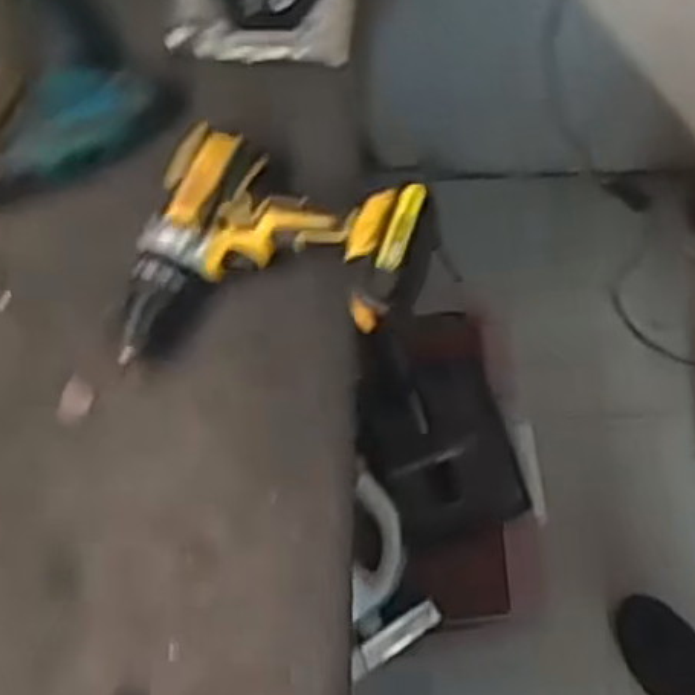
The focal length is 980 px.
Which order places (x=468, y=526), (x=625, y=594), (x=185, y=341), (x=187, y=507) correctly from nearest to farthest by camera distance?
(x=187, y=507)
(x=185, y=341)
(x=468, y=526)
(x=625, y=594)

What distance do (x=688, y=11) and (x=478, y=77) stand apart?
302 mm

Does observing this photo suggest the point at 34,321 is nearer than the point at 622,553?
Yes

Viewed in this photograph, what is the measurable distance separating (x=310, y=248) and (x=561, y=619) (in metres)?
0.89

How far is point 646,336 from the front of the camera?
1.47 meters

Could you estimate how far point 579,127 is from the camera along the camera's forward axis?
151.2cm

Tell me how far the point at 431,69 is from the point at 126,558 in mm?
893

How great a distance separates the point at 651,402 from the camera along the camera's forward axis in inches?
56.72

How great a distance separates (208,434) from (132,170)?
9.53 inches

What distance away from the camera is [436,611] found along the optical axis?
1.02 metres

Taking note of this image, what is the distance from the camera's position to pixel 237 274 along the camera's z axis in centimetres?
77.0

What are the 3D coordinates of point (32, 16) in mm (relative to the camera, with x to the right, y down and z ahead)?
(-252, -269, 867)

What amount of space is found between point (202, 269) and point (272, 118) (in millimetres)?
741

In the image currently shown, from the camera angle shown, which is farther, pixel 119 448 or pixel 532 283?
pixel 532 283

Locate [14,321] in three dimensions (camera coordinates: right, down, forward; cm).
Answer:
(-25.5, -1.8, 81.5)

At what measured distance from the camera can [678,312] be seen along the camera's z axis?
1.47 m

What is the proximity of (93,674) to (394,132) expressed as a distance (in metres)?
1.00

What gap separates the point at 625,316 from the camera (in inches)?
58.71

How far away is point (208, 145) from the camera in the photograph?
774mm

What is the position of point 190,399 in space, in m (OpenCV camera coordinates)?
(-0.116, 0.041, 0.772)

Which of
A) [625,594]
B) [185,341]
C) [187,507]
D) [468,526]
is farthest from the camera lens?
[625,594]

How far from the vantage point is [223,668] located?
68.7 cm
